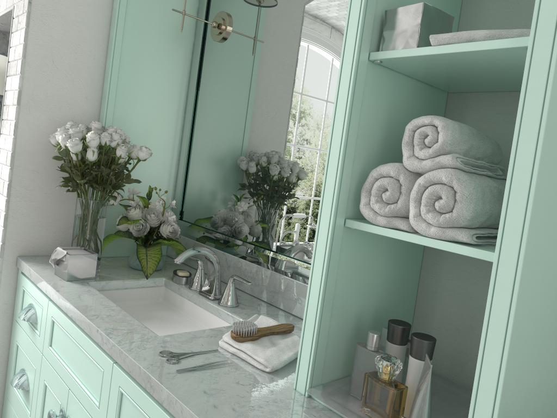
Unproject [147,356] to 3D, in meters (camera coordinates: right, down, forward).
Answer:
(-0.36, 0.46, 1.31)

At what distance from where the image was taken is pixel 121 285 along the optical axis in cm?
201

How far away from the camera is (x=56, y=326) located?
5.76 ft

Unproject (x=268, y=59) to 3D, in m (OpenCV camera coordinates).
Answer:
(-0.04, -0.56, 2.09)

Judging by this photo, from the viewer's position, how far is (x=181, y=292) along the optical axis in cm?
203

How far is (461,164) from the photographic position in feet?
3.37

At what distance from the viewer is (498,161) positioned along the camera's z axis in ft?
3.95

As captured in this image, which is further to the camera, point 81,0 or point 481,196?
point 81,0

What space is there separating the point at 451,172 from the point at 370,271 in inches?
16.2

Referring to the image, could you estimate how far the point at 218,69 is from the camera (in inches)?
93.2

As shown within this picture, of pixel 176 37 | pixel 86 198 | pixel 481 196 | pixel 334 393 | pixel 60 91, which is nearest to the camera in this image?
pixel 481 196

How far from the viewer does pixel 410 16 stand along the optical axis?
43.9 inches

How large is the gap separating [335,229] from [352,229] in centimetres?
7

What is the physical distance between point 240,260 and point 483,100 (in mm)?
1196

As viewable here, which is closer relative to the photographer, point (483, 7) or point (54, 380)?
point (483, 7)

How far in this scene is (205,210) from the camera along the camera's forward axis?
2.37 metres

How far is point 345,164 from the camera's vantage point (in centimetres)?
118

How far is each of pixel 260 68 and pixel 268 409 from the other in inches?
57.1

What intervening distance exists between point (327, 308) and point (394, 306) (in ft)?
0.99

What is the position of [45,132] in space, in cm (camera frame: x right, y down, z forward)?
(-105, -25, 216)

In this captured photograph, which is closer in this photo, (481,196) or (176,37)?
(481,196)

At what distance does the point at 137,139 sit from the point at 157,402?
1481 millimetres

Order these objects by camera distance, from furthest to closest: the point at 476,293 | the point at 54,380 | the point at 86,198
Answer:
the point at 86,198
the point at 54,380
the point at 476,293
